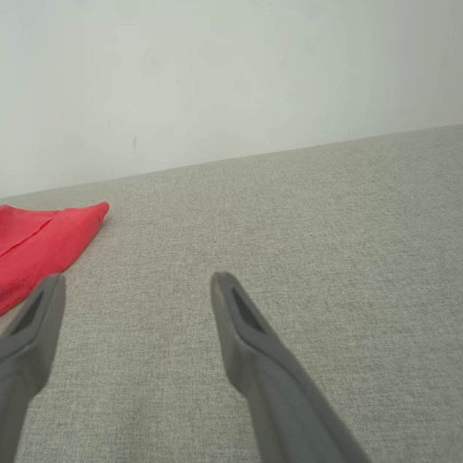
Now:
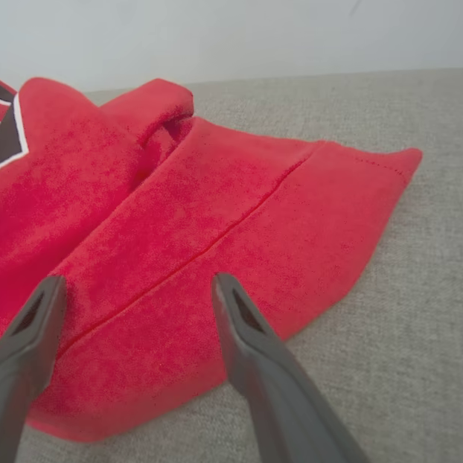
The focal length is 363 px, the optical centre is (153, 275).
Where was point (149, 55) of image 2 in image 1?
[6, 181]
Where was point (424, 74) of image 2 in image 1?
[131, 185]
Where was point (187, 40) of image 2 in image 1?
[31, 171]
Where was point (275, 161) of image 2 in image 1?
[37, 226]
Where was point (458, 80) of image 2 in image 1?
[142, 187]
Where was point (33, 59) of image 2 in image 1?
out of view
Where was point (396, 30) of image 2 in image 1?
[156, 162]
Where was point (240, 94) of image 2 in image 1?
[44, 200]
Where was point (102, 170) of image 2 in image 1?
out of view
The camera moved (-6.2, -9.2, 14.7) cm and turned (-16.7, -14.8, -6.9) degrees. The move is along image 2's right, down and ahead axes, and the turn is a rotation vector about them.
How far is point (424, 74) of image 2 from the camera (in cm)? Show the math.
Same point in image 1: (131, 185)
Lens distortion: too large to triangulate
Estimated depth ≈ 20.0 cm
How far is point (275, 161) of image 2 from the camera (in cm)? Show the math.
Same point in image 1: (37, 226)
Lens distortion: small
With the camera's turn undone = (37, 226) rotated by (16.7, 14.8, 6.9) degrees = (143, 106)
Disparity in x = 143 - 275 = -132 px
Pixels from centre = 143 - 153 = -10 px
Depth = (focal length × move right - pixels from centre × move ahead) / disparity = (363 × (-6.2) - (-10) × 14.7) / (-132) = (-2250.6 - (-147)) / (-132) = -2103.6 / (-132) = 15.9 cm
